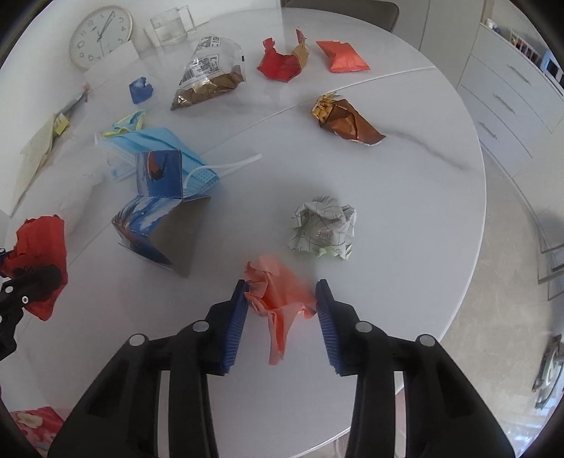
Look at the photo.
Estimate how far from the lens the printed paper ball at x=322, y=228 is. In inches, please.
4.7 inches.
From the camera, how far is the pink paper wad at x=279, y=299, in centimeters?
11.1 centimeters.
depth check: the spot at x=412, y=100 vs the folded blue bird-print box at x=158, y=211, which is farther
The spot at x=412, y=100.
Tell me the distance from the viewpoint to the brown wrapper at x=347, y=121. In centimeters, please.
15.5 centimeters.
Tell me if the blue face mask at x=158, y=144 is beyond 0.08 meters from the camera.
Yes.
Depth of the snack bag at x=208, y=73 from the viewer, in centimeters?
18.6 centimeters.
